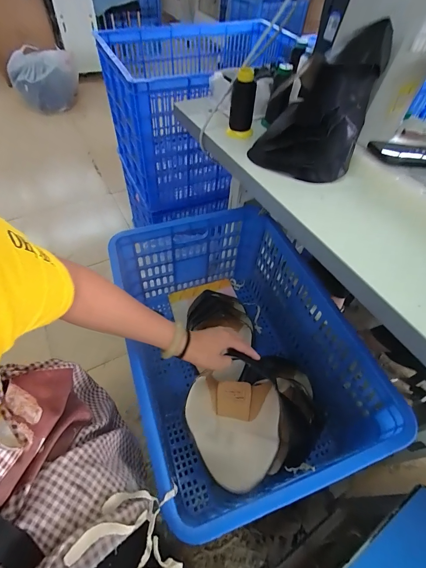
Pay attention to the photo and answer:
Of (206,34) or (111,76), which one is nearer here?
(111,76)

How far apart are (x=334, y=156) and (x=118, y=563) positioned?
2.148 ft

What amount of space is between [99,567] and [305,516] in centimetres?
74.1

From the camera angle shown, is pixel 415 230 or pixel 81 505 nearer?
pixel 81 505

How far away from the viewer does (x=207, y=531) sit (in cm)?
38.5

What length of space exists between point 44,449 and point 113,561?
145 millimetres

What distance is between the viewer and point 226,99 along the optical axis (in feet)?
2.356

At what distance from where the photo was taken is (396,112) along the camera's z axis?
62.7 cm

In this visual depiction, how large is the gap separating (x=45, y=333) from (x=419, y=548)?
117.4 centimetres

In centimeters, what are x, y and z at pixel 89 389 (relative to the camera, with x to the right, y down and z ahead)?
(-22.4, 19.0, 52.9)

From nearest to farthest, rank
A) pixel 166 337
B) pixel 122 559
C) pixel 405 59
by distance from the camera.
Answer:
pixel 122 559 < pixel 166 337 < pixel 405 59

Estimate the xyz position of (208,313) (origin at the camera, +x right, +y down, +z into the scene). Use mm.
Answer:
(-14, 81, 832)

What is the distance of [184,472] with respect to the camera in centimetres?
66.3

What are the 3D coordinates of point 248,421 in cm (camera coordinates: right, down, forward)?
(6.0, 23.5, 51.1)

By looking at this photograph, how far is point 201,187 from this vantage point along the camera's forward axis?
109.8cm

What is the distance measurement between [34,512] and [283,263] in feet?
2.058

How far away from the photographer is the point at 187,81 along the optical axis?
0.769m

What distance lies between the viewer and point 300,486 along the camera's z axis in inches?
16.67

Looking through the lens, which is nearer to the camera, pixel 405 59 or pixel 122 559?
pixel 122 559

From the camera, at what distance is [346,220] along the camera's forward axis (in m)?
0.550

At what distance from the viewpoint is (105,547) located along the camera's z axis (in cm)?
31.2

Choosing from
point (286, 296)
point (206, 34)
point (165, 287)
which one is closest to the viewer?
point (286, 296)

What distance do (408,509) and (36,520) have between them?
1.949 ft
